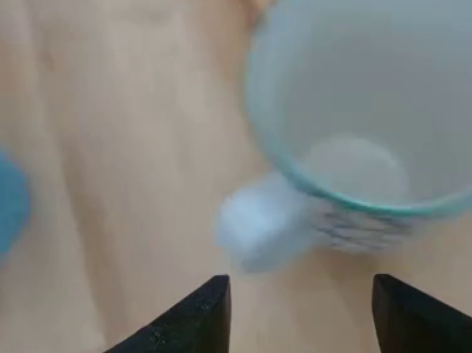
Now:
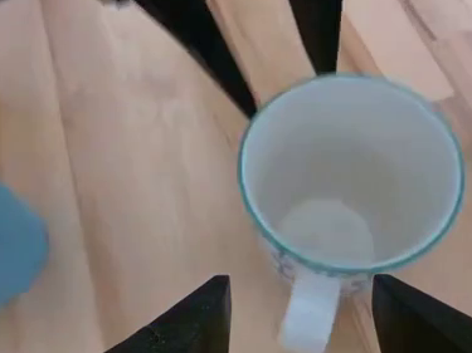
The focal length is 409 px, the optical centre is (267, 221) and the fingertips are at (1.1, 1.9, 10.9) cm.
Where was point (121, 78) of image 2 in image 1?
[105, 4]
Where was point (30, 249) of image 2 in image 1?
[8, 203]
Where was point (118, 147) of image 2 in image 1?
[105, 84]
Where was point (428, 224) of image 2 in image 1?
out of view
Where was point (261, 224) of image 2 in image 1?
[272, 153]
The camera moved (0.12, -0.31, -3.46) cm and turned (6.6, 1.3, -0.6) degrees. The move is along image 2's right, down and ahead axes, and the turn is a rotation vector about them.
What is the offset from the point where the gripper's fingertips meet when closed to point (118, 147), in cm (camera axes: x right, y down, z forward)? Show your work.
Match in image 1: (105, 84)
Lens distortion: small, but the parallax is too slight for a reliable depth
Depth by eye: about 28.4 cm
Right of the camera = (x - centre x) * depth / focal length = (118 - 267) * 28.4 / 409 = -10.3 cm
Down from the camera = (y - centre y) * depth / focal length = (147 - 221) * 28.4 / 409 = -5.1 cm
From the fingertips = (right, down, depth) - fingertips = (-10.3, -5.1, 28.4) - (1.1, 1.9, 10.9) = (-11.4, -7.0, 17.5) cm
Is that point where the fingertips would close? no
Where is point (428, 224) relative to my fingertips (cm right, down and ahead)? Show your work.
Match in image 1: out of view, so can't triangulate
Depth by eye: about 15.9 cm
Right of the camera = (x - centre x) * depth / focal length = (428 - 267) * 15.9 / 409 = 6.3 cm
Down from the camera = (y - centre y) * depth / focal length = (224 - 221) * 15.9 / 409 = 0.1 cm
From the fingertips = (right, down, depth) - fingertips = (6.3, 0.1, 15.9) - (1.1, 1.9, 10.9) = (5.2, -1.8, 5.0) cm
Is that point where the fingertips would close? no
